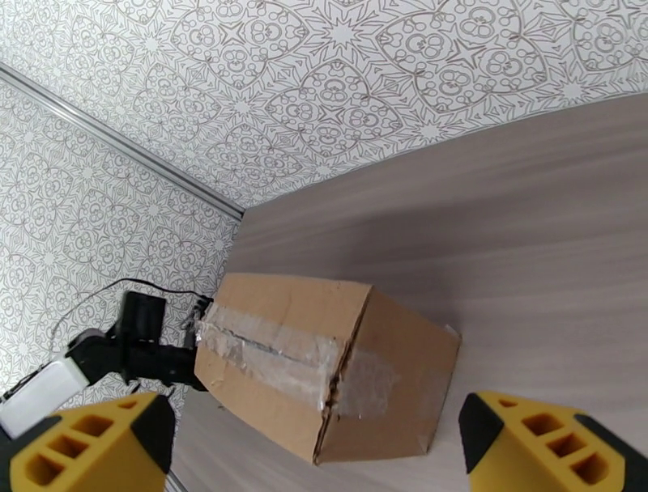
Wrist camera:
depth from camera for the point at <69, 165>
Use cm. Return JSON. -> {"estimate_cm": 62.3}
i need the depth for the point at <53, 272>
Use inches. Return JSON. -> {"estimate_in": 23.1}
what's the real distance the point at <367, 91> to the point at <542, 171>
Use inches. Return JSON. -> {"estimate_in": 10.6}
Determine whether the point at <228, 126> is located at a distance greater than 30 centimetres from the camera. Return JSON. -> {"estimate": true}
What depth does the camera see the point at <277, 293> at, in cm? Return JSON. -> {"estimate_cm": 30.2}
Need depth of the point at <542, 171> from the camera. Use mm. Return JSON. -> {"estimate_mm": 323}
